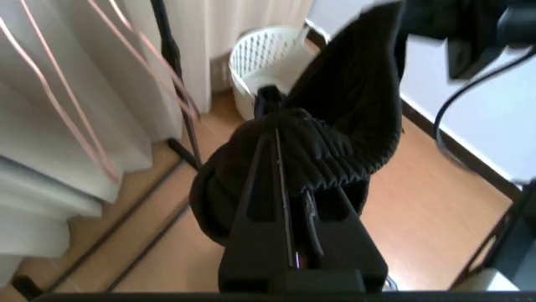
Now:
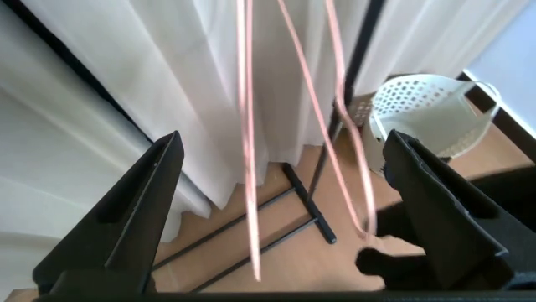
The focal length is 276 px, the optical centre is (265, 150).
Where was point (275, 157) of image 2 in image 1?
[156, 134]
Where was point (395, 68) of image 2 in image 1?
[244, 23]
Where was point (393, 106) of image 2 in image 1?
[254, 62]
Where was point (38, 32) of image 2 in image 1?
out of view
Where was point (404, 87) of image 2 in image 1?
[257, 42]
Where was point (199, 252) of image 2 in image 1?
[101, 253]
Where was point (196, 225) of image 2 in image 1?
[89, 229]
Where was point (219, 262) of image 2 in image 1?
[127, 255]
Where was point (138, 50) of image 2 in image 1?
out of view
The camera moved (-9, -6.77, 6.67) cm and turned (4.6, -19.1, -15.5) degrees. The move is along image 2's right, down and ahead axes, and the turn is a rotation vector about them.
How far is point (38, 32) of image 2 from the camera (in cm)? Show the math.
Same point in image 1: out of view, so can't triangulate
Depth by eye ~ 34.2 cm
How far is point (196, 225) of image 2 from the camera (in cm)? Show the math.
Same point in image 1: (89, 229)
Lens distortion: small
Without the rotation = (89, 229) rotated by (-4.6, 19.1, 15.5) degrees = (182, 207)
Disparity in y = 207 - 225 = -18 px
Pixels from centre = 207 - 150 = 57 px
Depth = (focal length * move down - pixels from centre * move ahead) / disparity = (276 * (-6.77) - 57 * 6.67) / (-18) = (-1868.52 - 380.19) / (-18) = -2248.71 / (-18) = 124.9 cm
